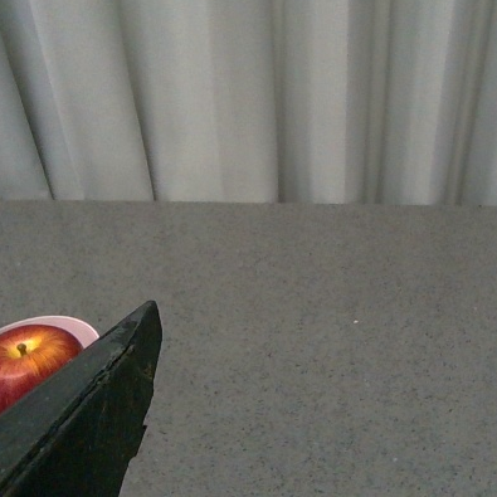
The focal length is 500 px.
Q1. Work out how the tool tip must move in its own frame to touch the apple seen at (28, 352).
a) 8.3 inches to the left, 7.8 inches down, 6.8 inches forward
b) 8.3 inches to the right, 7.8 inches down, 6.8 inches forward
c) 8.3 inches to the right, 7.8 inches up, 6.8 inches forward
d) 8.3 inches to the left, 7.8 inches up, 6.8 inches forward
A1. a) 8.3 inches to the left, 7.8 inches down, 6.8 inches forward

